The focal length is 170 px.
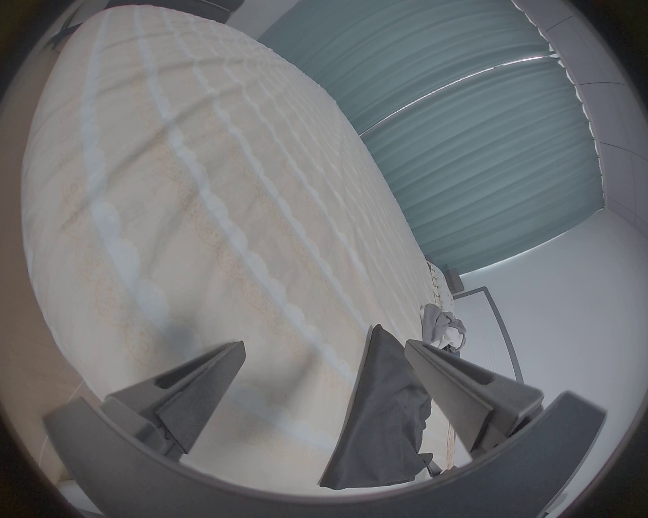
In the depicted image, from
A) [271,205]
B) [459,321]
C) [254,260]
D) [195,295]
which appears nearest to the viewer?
[195,295]

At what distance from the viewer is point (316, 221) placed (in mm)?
228

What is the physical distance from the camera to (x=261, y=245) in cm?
14.8

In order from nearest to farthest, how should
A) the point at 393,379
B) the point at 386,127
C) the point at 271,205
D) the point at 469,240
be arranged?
the point at 271,205, the point at 393,379, the point at 386,127, the point at 469,240

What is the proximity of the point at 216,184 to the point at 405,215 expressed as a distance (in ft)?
5.580

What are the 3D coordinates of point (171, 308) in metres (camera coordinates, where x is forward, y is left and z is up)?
(0.078, 0.085, -0.028)

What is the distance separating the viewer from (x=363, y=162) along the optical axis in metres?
0.687

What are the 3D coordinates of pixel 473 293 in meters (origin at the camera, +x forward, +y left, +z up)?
(1.267, -1.367, -0.313)

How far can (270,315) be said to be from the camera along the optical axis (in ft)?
0.424

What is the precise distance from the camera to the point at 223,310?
0.102m

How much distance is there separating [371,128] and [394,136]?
0.205 m

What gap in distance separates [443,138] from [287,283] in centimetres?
170.6

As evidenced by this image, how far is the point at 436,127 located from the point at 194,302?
1.766 m

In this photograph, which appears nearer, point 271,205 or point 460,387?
point 460,387

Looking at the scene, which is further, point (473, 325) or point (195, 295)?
point (473, 325)

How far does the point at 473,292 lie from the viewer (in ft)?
4.185

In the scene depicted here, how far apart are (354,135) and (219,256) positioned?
3.706 feet

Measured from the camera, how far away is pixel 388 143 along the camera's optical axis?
1273mm

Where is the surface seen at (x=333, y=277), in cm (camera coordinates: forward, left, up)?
(21.6, -1.4, -2.2)

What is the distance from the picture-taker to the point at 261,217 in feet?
0.516

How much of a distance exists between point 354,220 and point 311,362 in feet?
0.860

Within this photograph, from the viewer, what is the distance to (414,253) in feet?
3.051

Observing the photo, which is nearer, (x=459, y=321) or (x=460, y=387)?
(x=460, y=387)
